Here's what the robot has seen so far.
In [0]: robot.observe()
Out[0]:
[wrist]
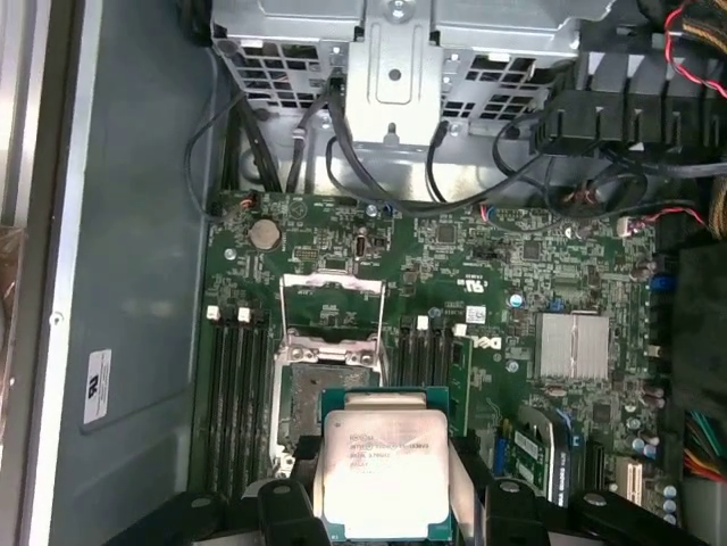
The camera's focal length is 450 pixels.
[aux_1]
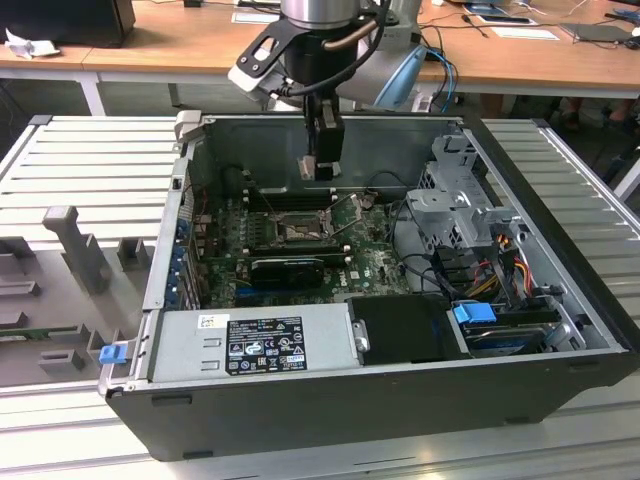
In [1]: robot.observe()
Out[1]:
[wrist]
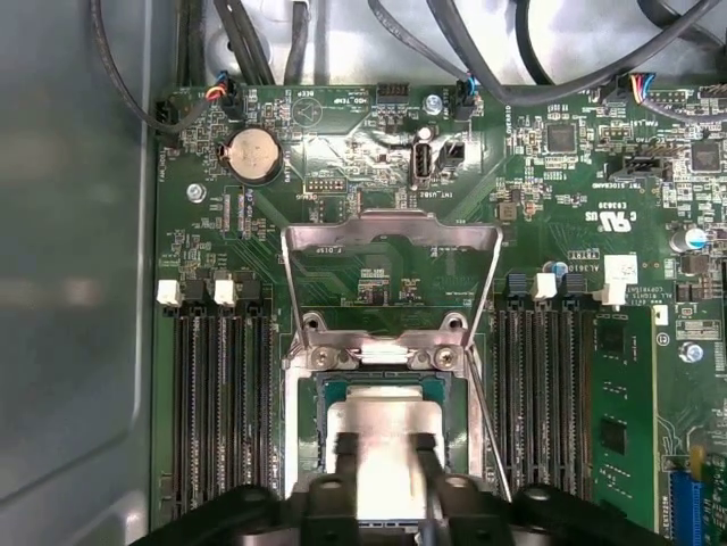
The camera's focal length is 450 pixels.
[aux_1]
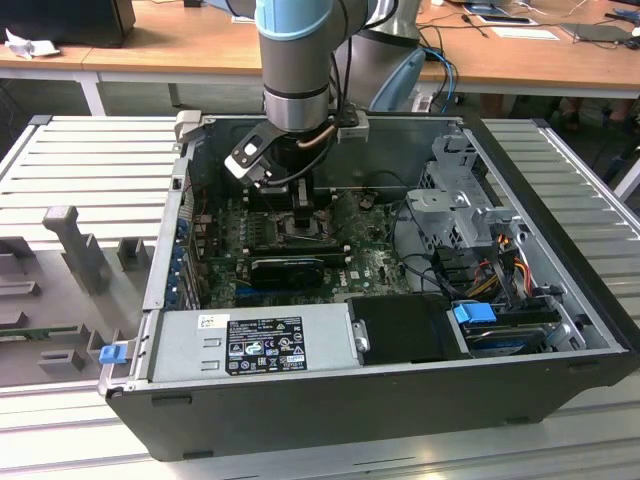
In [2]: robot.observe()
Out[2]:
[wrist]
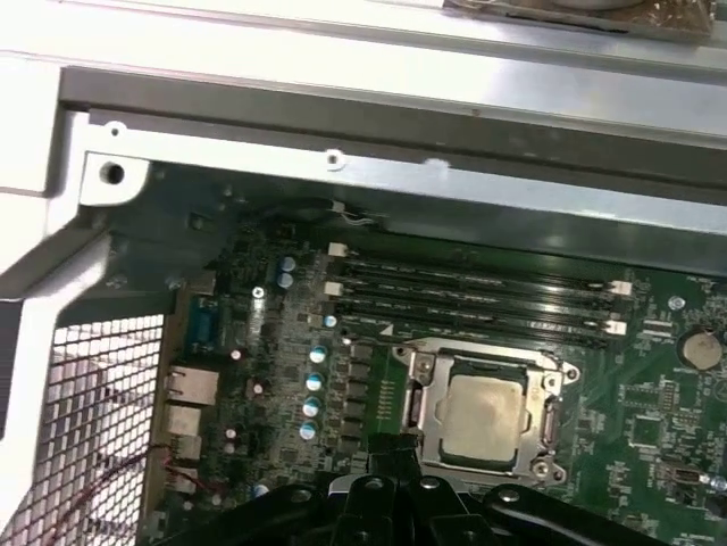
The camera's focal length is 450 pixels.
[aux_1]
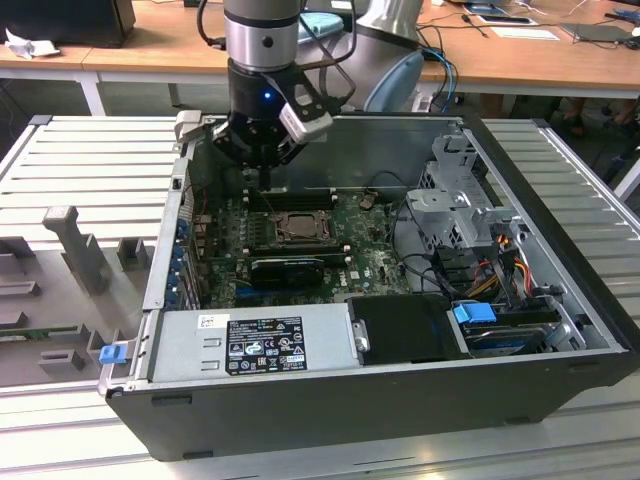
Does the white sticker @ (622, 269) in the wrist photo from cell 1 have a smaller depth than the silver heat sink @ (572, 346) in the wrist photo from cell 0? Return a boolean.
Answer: true
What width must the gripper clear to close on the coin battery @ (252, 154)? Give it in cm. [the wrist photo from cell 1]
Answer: 2 cm
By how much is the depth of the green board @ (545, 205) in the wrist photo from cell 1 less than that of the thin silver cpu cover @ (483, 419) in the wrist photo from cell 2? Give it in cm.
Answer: 6 cm
